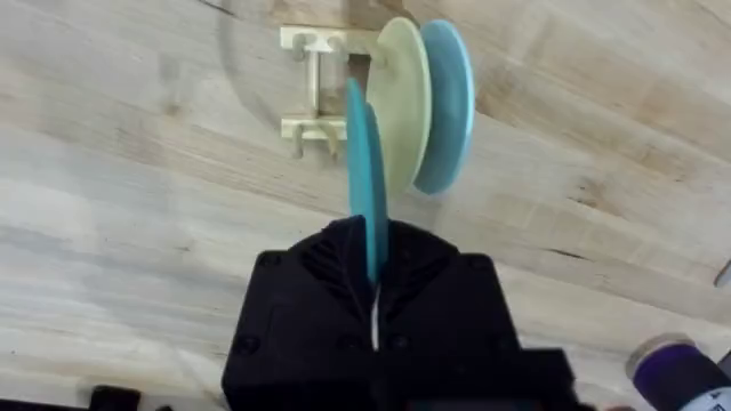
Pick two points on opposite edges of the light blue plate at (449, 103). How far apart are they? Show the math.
True size ≈ 10.1 cm
Edges: (442, 190), (449, 23)
Size in pixels = √((449 − 442)² + (190 − 23)²) = 167 px
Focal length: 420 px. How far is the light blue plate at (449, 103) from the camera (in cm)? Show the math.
Depth = focal length × true size ÷ size in pixels = 420 × 10.1 ÷ 167 = 25.4 cm
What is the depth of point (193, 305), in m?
0.414
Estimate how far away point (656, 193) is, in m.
0.428
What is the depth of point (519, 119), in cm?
36.7
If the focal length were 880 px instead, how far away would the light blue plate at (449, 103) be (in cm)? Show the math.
Depth = focal length × true size ÷ size in pixels = 880 × 10.1 ÷ 167 = 53.2 cm
